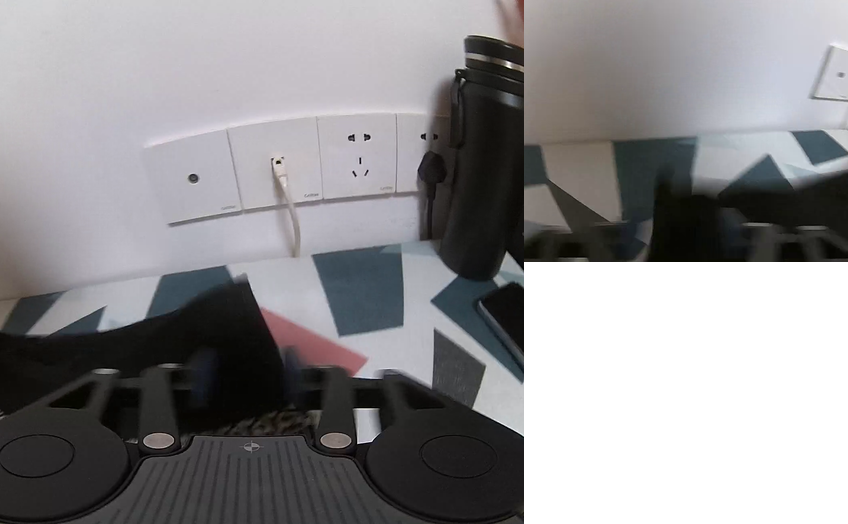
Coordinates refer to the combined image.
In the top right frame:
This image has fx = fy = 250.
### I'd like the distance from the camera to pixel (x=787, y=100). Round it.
36 cm

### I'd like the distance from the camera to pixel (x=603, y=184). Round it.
26 cm

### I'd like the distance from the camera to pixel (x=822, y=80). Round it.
35 cm

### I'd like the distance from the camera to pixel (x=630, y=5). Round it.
23 cm

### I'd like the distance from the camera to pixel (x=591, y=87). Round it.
27 cm

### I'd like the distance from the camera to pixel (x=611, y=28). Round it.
24 cm

